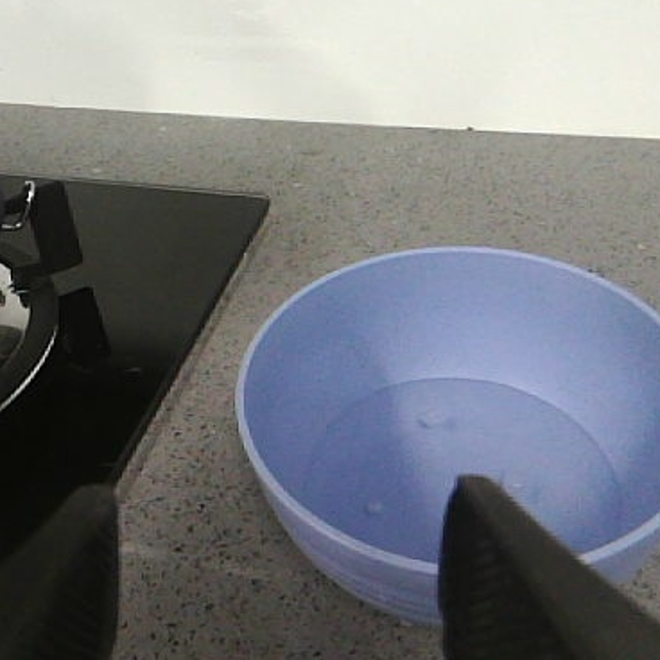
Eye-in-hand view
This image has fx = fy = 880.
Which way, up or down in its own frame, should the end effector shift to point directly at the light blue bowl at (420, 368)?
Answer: down
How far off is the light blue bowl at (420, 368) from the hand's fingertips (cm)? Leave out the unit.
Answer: 24.8
